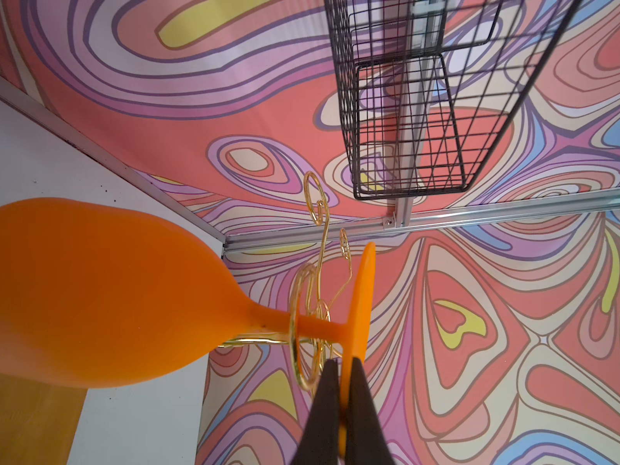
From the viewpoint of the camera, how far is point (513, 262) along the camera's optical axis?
530 mm

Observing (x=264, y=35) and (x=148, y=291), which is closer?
(x=148, y=291)

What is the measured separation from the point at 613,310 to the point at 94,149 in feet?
3.063

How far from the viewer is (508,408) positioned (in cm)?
44.2

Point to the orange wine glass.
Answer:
[82,290]

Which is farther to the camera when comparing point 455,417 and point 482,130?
point 455,417

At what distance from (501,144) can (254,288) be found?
1.986ft

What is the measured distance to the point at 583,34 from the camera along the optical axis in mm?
270

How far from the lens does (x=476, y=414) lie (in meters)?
0.454

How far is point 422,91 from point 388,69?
0.057m

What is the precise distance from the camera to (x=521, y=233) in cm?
54.9

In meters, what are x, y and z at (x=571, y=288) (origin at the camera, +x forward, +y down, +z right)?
(0.480, 0.107, 0.536)

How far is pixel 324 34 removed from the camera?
0.283 m

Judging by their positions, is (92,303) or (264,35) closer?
(92,303)

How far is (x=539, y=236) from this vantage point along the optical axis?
535mm

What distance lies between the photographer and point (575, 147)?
0.417 m

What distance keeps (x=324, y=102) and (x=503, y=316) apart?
0.518 metres

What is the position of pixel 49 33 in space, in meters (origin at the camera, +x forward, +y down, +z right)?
(0.289, -0.189, -0.261)
